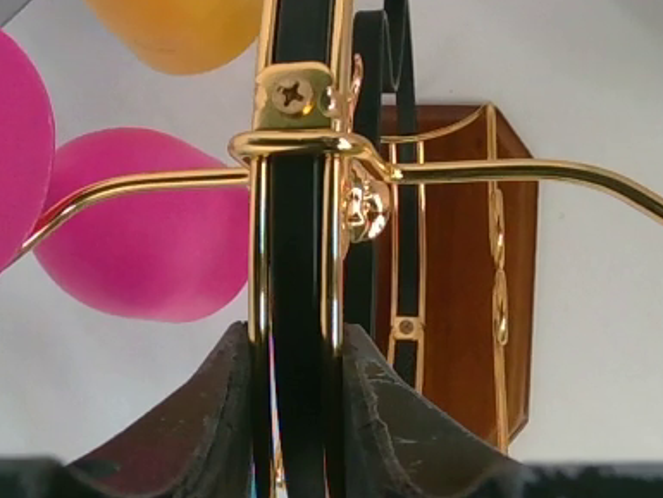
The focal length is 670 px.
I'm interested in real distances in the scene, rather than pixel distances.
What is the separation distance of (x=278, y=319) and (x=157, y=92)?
37.7 centimetres

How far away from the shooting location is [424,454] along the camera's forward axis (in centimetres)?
7.8

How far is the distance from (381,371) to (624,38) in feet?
1.177

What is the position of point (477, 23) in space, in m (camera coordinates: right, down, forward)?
(0.090, -0.139, 0.418)

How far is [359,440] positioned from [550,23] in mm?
381

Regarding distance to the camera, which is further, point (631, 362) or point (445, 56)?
point (445, 56)

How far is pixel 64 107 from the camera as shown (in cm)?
47.7

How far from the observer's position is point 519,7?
41.3cm

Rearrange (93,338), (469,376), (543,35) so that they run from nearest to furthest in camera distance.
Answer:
(469,376)
(543,35)
(93,338)

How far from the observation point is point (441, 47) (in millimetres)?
421

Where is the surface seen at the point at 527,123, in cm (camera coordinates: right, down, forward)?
(11.7, -7.5, 40.4)

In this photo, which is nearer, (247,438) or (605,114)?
(247,438)

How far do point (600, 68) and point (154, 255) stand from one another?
0.963ft

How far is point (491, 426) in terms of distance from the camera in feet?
1.212

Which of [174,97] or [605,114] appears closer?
[605,114]

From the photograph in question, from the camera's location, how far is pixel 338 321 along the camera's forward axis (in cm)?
12.4

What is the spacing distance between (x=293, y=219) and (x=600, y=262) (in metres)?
0.310

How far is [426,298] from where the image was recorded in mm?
381

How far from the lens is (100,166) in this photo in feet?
0.712

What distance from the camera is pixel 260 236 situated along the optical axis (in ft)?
0.406

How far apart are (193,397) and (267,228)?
0.119ft

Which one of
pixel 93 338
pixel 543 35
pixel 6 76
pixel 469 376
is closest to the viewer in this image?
pixel 6 76

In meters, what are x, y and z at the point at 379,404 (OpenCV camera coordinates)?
(0.007, 0.022, 0.096)
